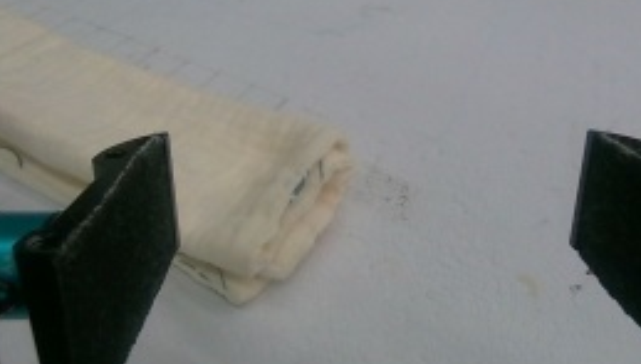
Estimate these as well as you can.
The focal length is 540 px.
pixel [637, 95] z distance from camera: 285 mm
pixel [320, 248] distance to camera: 197 mm
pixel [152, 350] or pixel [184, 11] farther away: pixel [184, 11]
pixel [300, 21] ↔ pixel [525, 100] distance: 133 mm
